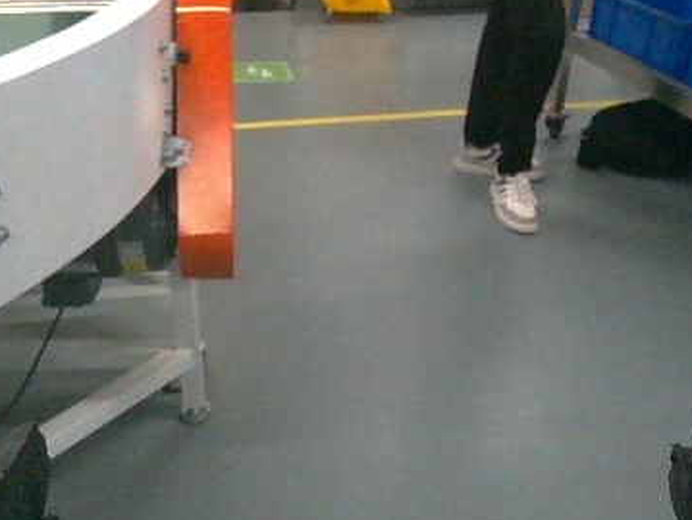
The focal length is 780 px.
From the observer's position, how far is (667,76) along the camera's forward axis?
228.6 centimetres

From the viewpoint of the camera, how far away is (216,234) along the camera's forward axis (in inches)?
45.21

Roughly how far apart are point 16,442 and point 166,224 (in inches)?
43.24

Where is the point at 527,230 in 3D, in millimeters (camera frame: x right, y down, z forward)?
(518, -87, 2274)

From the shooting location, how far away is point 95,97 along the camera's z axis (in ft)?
2.92

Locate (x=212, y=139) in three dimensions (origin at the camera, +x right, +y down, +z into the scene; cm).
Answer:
(-19.8, -18.0, 114.9)

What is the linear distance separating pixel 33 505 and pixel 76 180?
84.8 cm

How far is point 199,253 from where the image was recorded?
115.7 cm

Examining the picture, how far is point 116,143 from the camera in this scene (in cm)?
95.5

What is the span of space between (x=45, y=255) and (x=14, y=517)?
0.83 metres

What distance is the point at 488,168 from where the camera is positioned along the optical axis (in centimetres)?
261.6

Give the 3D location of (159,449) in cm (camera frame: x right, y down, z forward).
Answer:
(-36.2, 36.8, 148.9)

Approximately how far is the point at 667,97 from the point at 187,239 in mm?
1661

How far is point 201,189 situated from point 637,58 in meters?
1.77

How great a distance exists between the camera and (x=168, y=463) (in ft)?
4.79

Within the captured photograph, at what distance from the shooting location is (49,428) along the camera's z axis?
4.166 feet

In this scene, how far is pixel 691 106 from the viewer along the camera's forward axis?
7.143ft
